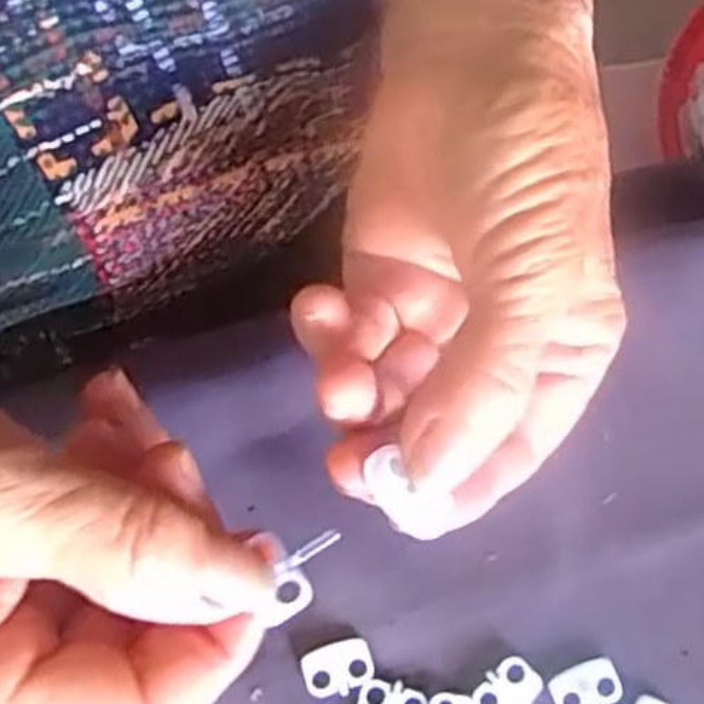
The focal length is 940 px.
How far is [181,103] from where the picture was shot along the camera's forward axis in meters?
0.27

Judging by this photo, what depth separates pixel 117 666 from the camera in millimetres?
174

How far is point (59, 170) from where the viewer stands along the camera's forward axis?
264 millimetres

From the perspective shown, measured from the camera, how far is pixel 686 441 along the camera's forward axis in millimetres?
263

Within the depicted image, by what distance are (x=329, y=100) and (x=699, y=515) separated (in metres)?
0.16

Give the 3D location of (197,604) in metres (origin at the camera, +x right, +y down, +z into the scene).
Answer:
(-0.029, 0.048, 0.175)

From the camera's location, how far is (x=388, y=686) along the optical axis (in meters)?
0.24

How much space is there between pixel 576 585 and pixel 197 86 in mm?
173

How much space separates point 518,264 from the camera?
0.653 feet

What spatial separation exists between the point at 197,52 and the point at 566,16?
3.77 inches

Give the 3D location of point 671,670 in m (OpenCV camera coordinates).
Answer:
(0.087, 0.086, 0.244)

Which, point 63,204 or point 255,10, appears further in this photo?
point 63,204

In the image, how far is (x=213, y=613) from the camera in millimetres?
178

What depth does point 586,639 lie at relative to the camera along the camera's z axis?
0.25 m

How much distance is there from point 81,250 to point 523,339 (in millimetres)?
156

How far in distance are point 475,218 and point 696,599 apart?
0.12 meters

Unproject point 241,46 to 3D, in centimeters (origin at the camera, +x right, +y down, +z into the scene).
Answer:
(-2.8, -7.9, 25.3)

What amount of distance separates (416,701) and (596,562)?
0.206 ft

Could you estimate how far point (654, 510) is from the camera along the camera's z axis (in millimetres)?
258
